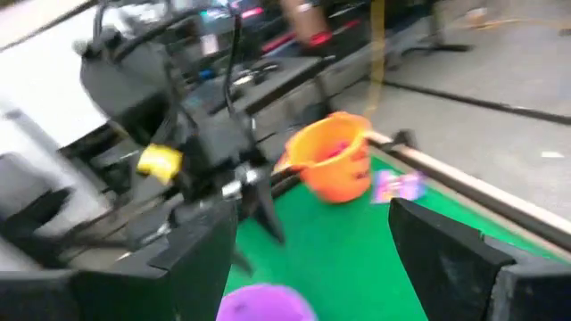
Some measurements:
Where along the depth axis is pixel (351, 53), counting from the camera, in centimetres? Roughly 257.9 cm from the viewpoint.
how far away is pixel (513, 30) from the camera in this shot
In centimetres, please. It's about 274.6 cm away.
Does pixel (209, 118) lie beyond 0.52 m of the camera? yes
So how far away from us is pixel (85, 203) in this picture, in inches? Pixel (85, 203) sits about 134.1 in away.
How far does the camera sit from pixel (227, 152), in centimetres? Somewhere near 25.9 cm.
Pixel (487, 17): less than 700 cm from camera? yes
